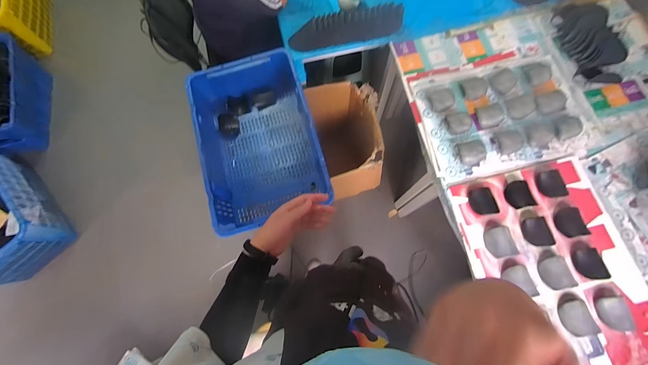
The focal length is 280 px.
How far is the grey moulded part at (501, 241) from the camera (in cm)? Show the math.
Opposite edges: (492, 227), (505, 257)
Real span ≈ 10.5 cm
Span in the image = √((505 - 492)² + (257 - 227)²) = 33 px
Distance from the camera = focal length · real span / span in the image = 280 · 10.5 / 33 = 89.1 cm
